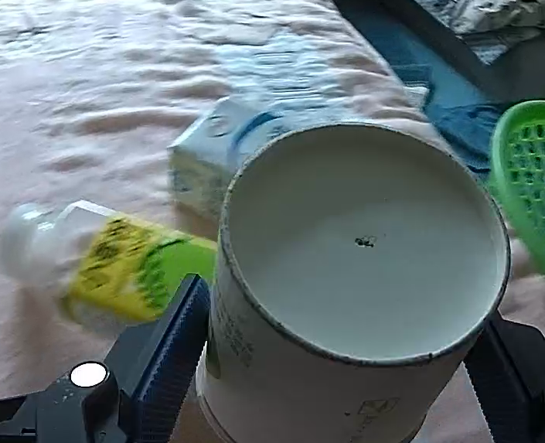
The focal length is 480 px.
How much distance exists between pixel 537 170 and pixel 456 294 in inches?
17.85

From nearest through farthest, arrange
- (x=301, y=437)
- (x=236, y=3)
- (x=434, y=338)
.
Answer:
(x=434, y=338) → (x=301, y=437) → (x=236, y=3)

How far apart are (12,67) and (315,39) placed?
29.1 centimetres

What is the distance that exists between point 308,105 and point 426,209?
0.972ft

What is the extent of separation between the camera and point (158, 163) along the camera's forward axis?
30.5 centimetres

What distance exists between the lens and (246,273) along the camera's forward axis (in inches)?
3.04

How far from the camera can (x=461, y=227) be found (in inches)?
3.35

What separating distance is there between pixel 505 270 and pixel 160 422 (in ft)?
0.23

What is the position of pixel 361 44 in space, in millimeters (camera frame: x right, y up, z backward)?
(88, 178, -451)

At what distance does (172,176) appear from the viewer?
0.27 meters

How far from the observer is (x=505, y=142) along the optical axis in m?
0.35

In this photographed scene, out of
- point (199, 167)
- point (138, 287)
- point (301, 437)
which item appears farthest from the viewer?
point (199, 167)

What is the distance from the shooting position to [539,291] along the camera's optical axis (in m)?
0.27

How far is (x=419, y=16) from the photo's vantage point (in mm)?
1135

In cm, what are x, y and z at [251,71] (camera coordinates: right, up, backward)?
(-1.9, 12.7, -39.4)

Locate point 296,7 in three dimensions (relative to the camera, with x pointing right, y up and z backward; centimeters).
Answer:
(2.3, 23.3, -48.4)

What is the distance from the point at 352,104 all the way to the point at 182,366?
319mm

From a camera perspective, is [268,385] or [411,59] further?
[411,59]

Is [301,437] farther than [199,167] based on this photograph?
No

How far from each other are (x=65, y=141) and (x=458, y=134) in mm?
758

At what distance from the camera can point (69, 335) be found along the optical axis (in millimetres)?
220

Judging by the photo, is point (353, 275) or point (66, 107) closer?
point (353, 275)

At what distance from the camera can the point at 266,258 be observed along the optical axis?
8.0 centimetres
